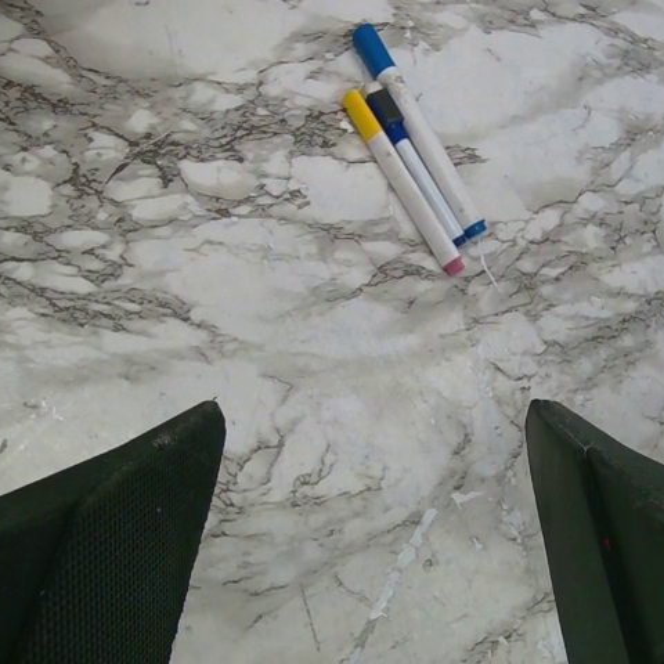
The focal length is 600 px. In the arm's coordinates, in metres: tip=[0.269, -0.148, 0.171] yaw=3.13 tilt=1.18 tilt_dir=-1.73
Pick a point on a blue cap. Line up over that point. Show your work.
Blue cap: pixel (367, 42)
Where the gripper would land: (273, 462)
Offset right in the image ≈ 0.038 m
Offset up in the image ≈ 0.247 m
Image right, in the arm's axes = (cos(yaw), sin(yaw)) = (cos(3.13), sin(3.13)) = (-1.000, 0.012)
Image up, in the arm's axes = (-sin(yaw), cos(yaw)) = (-0.012, -1.000)
Move = offset right × image right + offset up × image up = 0.038 × (-1.000, 0.012) + 0.247 × (-0.012, -1.000) = (-0.041, -0.247) m
Target = tip + move = (0.269, -0.148) + (-0.041, -0.247) = (0.228, -0.395) m
Length of the move = √((-0.041)² + (-0.247)²) = 0.250 m
Lined up before moving (within 0.02 m)? 0.250 ≥ 0.02, so no
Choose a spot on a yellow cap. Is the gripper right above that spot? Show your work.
Yellow cap: pixel (360, 111)
Where the gripper would land: (273, 462)
Offset right in the image ≈ 0.036 m
Offset up in the image ≈ 0.201 m
Image right, in the arm's axes = (cos(yaw), sin(yaw)) = (cos(3.13), sin(3.13)) = (-1.000, 0.012)
Image up, in the arm's axes = (-sin(yaw), cos(yaw)) = (-0.012, -1.000)
Move = offset right × image right + offset up × image up = 0.036 × (-1.000, 0.012) + 0.201 × (-0.012, -1.000) = (-0.038, -0.201) m
Target = tip + move = (0.269, -0.148) + (-0.038, -0.201) = (0.231, -0.349) m
Length of the move = √((-0.038)² + (-0.201)²) = 0.205 m
Lined up (within 0.02 m)? 0.205 ≥ 0.02, so no
